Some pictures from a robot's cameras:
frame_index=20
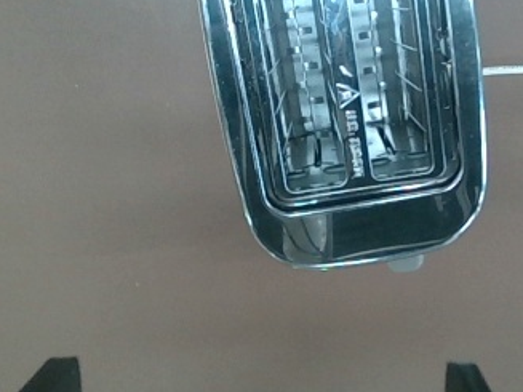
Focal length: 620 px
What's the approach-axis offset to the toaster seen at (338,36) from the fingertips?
20.5 centimetres

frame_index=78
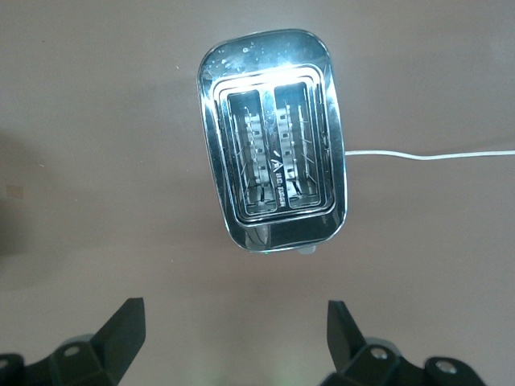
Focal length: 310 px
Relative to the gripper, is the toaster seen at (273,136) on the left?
nope

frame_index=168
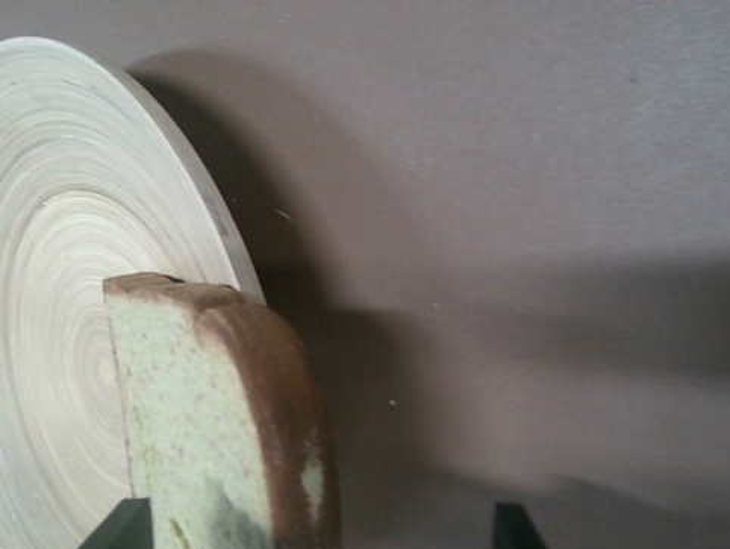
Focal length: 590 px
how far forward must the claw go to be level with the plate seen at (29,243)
14.7 centimetres

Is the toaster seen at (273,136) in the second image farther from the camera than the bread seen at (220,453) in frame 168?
yep

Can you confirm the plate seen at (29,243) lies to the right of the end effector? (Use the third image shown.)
nope

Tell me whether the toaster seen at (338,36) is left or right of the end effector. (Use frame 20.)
right

